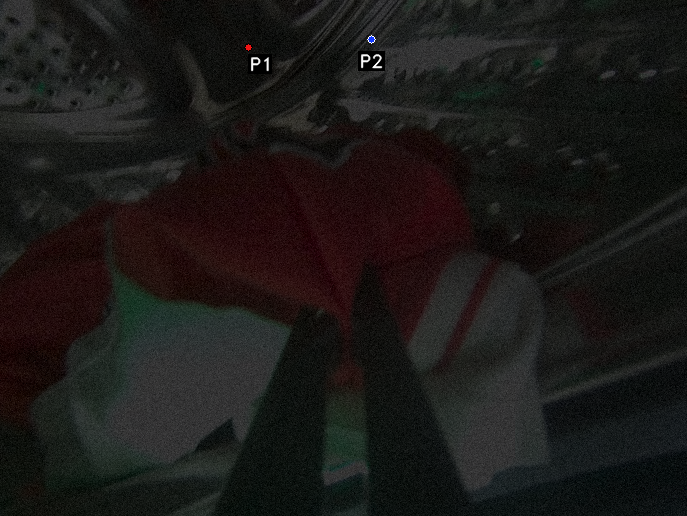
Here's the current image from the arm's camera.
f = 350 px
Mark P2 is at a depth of 0.30m.
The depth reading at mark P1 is 0.29m.
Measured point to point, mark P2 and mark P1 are 0.10m apart.
